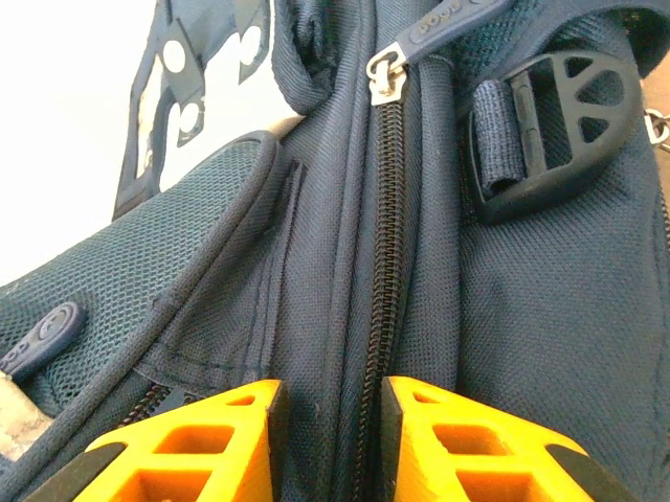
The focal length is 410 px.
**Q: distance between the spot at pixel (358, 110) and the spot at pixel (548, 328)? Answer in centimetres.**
Approximately 6.6 centimetres.

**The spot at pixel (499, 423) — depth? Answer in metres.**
Approximately 0.070 metres.

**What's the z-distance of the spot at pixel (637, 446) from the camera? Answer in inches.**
Approximately 3.2 inches.

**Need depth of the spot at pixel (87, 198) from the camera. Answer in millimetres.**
Approximately 637 millimetres.

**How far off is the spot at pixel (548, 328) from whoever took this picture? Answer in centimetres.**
Approximately 8.6 centimetres.

